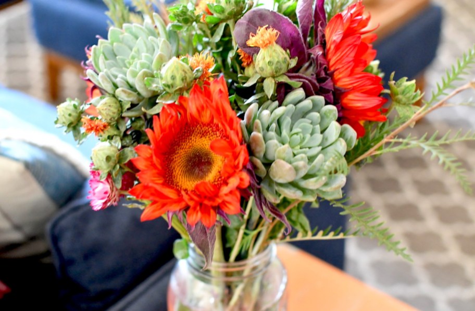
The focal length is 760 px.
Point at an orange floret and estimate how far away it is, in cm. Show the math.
Pixel: (263, 37)
Opposite edges: (246, 43), (279, 32)
Size in the image = sqrt((279 - 246)^2 + (43 - 32)^2) = 35 px
Physical size ≈ 2.3 cm
Distance from the camera = focal length * physical size / size in the image = 760 * 2.3 / 35 = 49.9 cm
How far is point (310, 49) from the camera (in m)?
0.542
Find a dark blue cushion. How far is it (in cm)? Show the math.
Pixel: (105, 253)
Opposite edges: (56, 268), (174, 231)
Size in the image = sqrt((174 - 56)^2 + (268 - 231)^2) = 124 px
Physical size ≈ 12.7 cm
Distance from the camera = focal length * physical size / size in the image = 760 * 12.7 / 124 = 77.8 cm
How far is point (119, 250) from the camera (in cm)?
78.8
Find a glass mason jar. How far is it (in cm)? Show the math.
Pixel: (228, 284)
Opposite edges: (168, 287), (286, 281)
Size in the image = sqrt((286 - 168)^2 + (287 - 281)^2) = 118 px
Physical size ≈ 10.6 cm
Distance from the camera = focal length * physical size / size in the image = 760 * 10.6 / 118 = 68.3 cm
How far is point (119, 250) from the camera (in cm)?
78.8
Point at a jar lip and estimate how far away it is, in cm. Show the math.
Pixel: (236, 264)
Opposite edges: (188, 261), (276, 254)
Size in the image = sqrt((276 - 188)^2 + (261 - 254)^2) = 88 px
Physical size ≈ 7.6 cm
Distance from the camera = focal length * physical size / size in the image = 760 * 7.6 / 88 = 65.6 cm
